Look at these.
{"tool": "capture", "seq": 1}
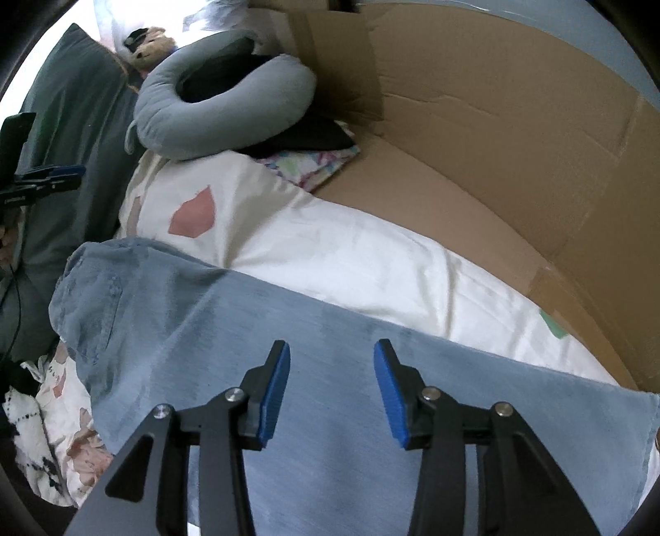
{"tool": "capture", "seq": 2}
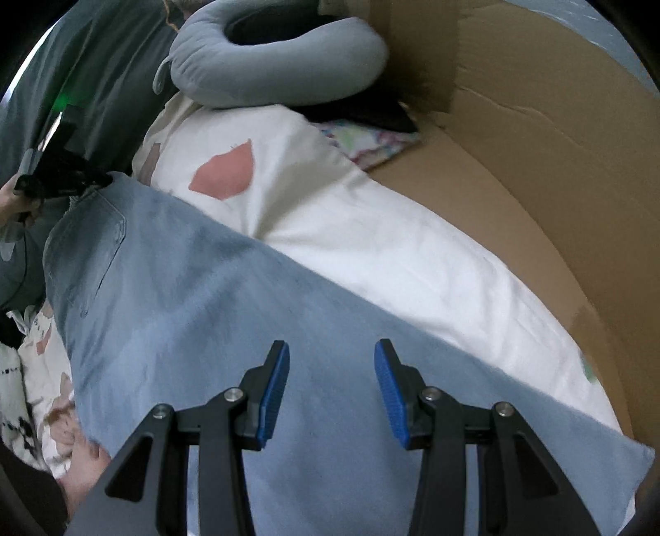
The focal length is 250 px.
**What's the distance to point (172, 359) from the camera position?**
17.6 cm

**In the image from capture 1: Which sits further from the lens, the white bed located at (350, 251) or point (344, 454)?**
the white bed located at (350, 251)

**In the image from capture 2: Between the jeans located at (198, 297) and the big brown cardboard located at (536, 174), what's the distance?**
36.5 cm

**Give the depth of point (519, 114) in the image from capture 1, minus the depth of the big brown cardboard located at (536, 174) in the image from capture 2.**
-4.7 cm

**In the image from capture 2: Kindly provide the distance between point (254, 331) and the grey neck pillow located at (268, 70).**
24.7 cm

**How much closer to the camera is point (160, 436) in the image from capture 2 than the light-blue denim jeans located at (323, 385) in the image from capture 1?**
13.2 cm

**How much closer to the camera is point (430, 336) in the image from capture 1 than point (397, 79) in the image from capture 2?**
12.4 cm

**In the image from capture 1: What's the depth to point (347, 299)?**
22.7 cm

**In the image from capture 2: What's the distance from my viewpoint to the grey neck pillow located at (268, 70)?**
18.6 cm

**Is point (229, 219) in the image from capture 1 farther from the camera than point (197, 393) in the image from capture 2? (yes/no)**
yes

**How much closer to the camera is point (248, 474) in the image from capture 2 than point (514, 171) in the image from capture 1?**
6.6 cm

